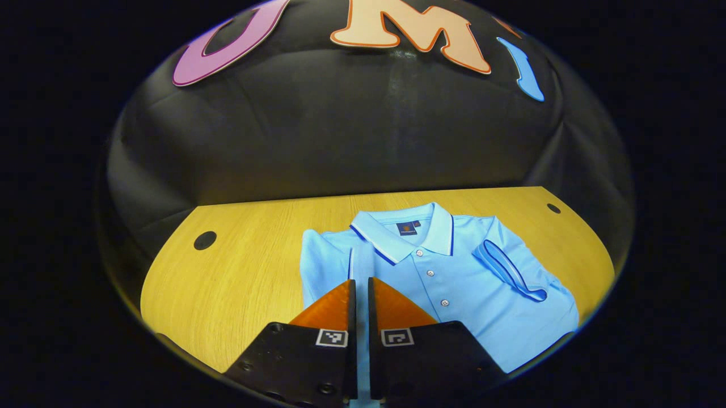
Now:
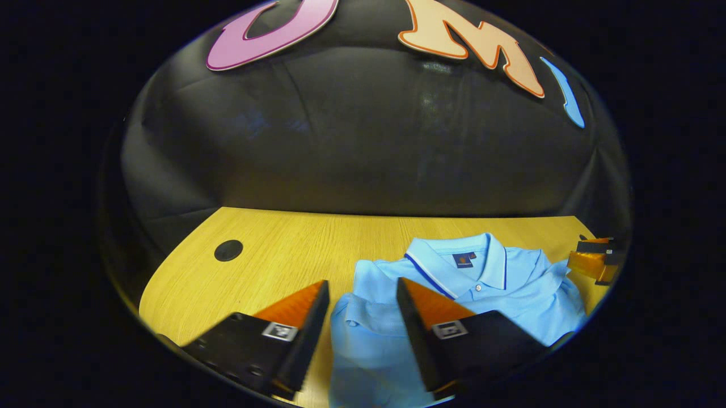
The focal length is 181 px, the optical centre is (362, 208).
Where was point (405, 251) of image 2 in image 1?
[350, 223]
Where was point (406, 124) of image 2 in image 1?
[342, 114]
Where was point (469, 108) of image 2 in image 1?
[402, 91]
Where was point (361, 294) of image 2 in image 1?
[308, 263]
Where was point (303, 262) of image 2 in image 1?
[265, 241]
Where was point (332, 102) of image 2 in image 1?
[276, 103]
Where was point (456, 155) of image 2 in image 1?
[392, 135]
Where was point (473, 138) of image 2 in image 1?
[409, 118]
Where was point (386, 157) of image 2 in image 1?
[327, 144]
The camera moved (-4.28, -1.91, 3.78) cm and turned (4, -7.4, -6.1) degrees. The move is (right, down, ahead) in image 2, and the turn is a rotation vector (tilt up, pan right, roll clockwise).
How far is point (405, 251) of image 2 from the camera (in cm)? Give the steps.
In image 1: (350, 223)
Lens distortion: too large to triangulate
Depth ≈ 23.7 cm
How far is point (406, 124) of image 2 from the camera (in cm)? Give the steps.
In image 1: (342, 114)
Lens distortion: too large to triangulate
Depth ≈ 22.0 cm
